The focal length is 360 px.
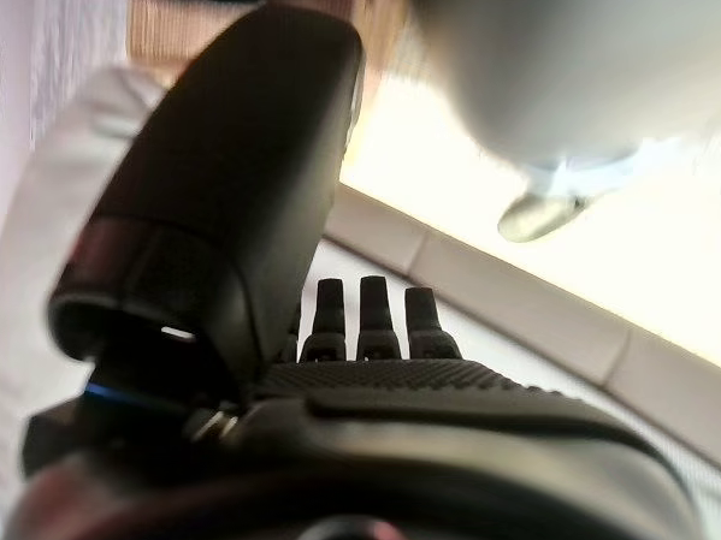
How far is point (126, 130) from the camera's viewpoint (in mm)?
465

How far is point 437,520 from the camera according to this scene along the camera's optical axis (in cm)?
4.6

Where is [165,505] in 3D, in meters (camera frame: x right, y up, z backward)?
(-0.024, -0.029, -0.042)

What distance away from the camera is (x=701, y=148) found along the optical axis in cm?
51.3

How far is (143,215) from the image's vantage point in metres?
0.048

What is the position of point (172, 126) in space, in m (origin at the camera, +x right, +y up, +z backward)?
(-0.030, 0.023, -0.055)

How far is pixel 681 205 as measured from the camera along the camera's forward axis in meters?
0.533

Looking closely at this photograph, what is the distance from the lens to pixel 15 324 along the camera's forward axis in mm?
434

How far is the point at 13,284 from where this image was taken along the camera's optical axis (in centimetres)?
43.2

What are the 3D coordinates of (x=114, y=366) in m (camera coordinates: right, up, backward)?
(-0.035, -0.014, -0.050)

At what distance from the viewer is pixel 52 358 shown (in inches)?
16.13

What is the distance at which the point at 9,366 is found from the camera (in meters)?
0.447
